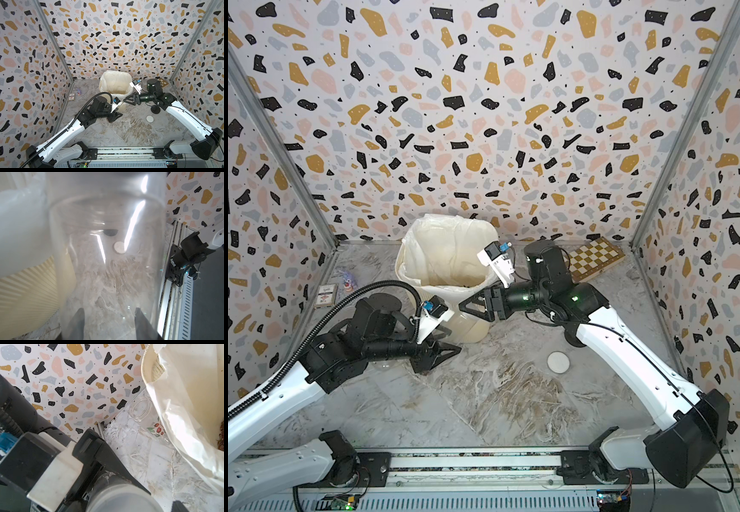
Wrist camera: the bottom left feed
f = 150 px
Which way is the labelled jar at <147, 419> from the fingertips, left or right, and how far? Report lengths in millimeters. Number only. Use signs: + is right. 52
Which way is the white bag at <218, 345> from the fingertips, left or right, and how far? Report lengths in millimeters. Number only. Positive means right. 148
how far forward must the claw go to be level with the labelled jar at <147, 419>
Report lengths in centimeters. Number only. 29
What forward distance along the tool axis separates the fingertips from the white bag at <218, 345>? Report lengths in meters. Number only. 0.21
